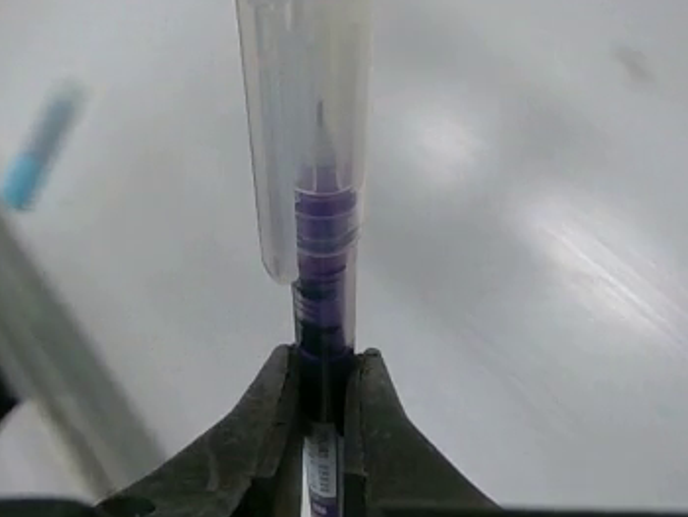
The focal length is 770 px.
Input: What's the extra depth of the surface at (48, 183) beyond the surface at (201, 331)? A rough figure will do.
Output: Depth difference is 0.10m.
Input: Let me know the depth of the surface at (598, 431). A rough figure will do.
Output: That's 0.40m.
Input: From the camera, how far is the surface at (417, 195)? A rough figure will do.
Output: It's about 0.47m away.
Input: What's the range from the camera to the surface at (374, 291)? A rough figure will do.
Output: Close to 0.48m.
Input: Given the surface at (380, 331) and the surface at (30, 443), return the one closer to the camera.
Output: The surface at (380, 331) is the nearer one.
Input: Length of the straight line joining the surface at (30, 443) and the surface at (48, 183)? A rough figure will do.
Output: roughly 0.21m
